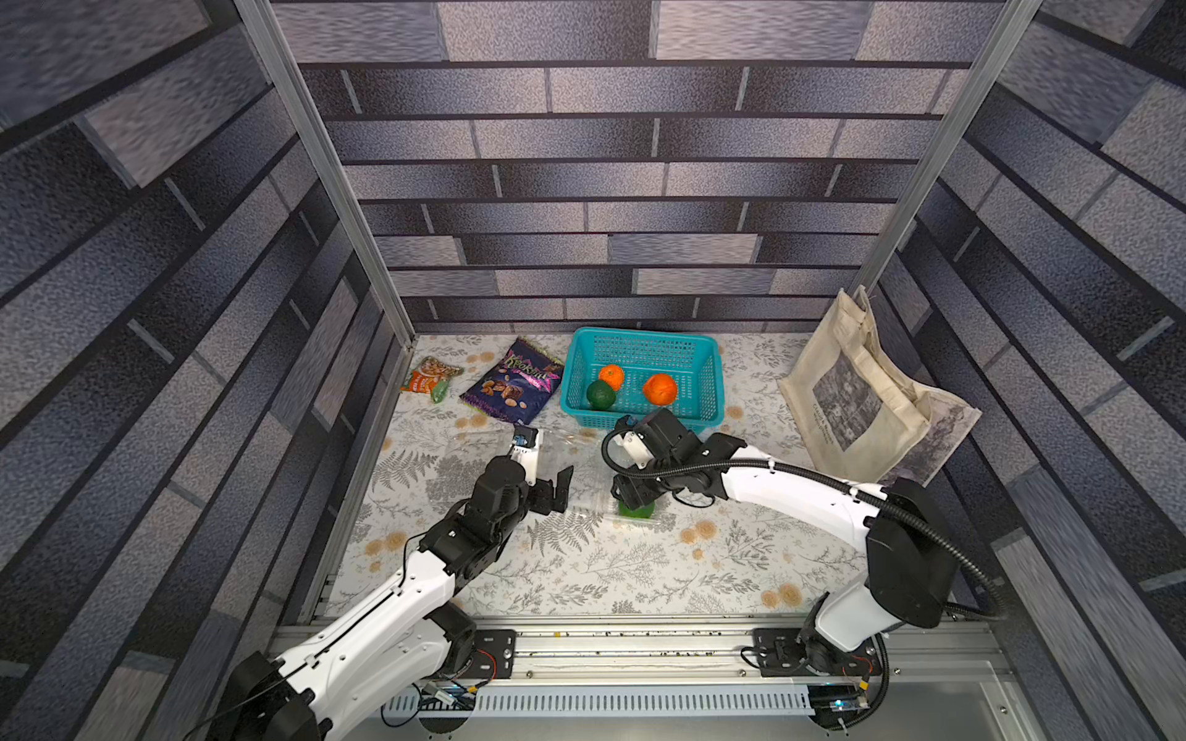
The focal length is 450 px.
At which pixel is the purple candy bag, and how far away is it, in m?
(517, 386), 1.055 m
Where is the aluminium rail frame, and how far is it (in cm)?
(650, 679), 75.2 cm
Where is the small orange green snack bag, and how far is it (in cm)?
(432, 376), 109.1 cm
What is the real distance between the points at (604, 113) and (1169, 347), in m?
0.871
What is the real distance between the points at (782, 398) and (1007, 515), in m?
0.462
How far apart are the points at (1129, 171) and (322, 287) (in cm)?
127.1
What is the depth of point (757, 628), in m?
0.776
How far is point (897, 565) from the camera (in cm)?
43.2
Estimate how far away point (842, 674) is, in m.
0.733
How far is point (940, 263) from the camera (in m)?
0.890
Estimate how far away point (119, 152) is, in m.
0.509
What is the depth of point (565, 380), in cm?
101.5
